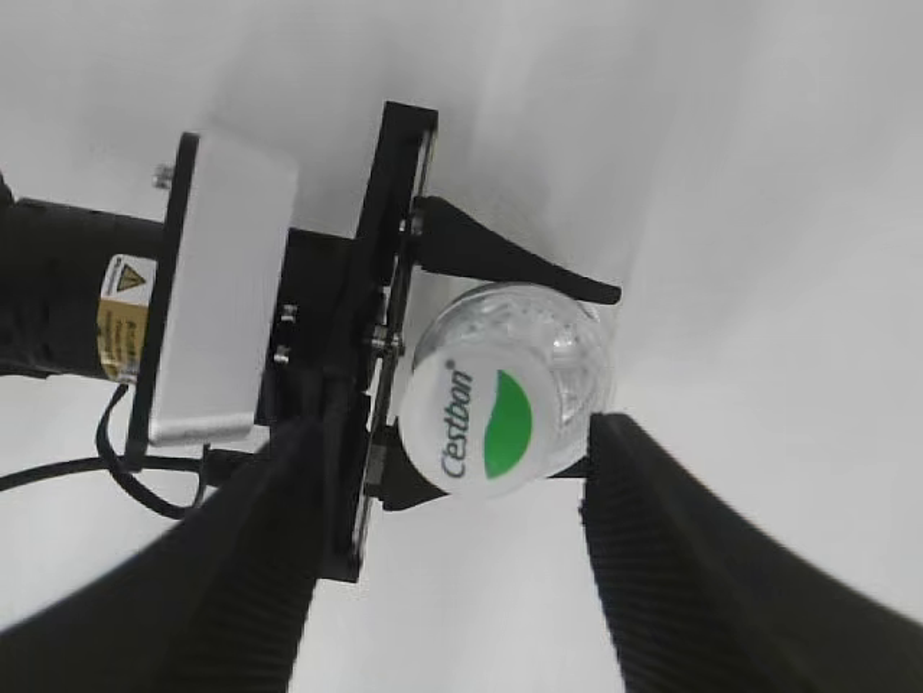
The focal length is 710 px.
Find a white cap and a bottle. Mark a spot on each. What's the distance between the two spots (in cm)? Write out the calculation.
White cap: at (482, 404), depth ≈ 13.1 cm
Bottle: at (508, 383), depth ≈ 13.0 cm
Gap in the image plane ≈ 0.6 cm
Depth gap = 13.1 - 13.0 = 0.1 cm
Distance = √(gap in the image plane² + depth gap²) = √(0.6² + 0.1²) = 0.6 cm
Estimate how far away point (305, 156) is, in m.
0.313
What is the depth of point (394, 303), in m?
0.219
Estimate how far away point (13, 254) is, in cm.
20.5
